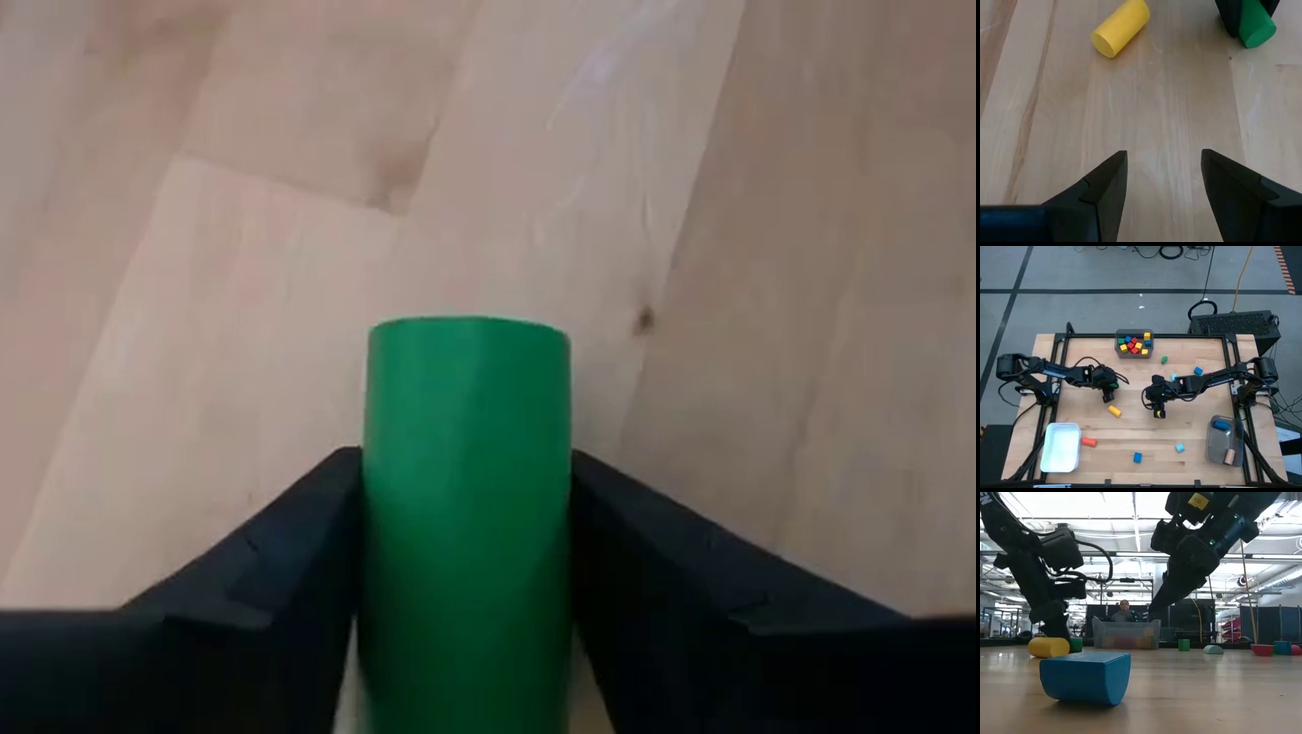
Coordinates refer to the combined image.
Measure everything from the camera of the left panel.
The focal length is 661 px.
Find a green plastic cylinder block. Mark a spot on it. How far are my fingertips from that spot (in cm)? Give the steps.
Where the fingertips would meet: at (456, 489), depth ≈ 11.0 cm
Green plastic cylinder block: at (466, 490), depth ≈ 8.2 cm
Forward = object depth - fingertip depth = 8.2 - 11.0 = -2.8 cm
Right of the fingertips ≈ -0.1 cm
Down from the fingertips ≈ -0.5 cm
Total distance = sqrt(forward^2 + right^2 + down^2) = sqrt((-2.8)^2 + (-0.1)^2 + (-0.5)^2) = 2.8 cm
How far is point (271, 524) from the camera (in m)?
0.08
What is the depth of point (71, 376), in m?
0.11
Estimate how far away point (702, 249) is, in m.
0.10
